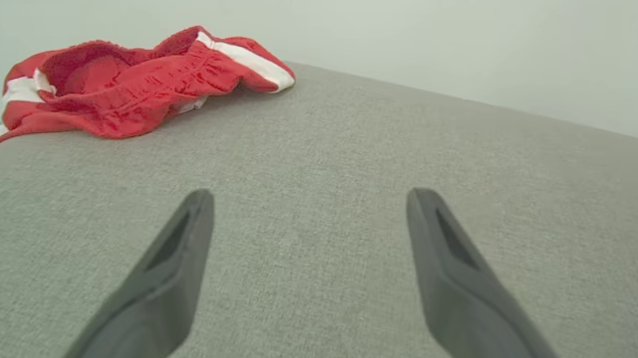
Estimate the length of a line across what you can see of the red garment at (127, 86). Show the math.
True size ≈ 24.3 cm
Opposite edges: (5, 104), (283, 64)
Size in the image = sqrt((283 - 5)^2 + (104 - 64)^2) = 281 px
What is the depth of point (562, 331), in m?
0.246
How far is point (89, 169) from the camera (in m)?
0.325
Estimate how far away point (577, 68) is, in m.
0.632
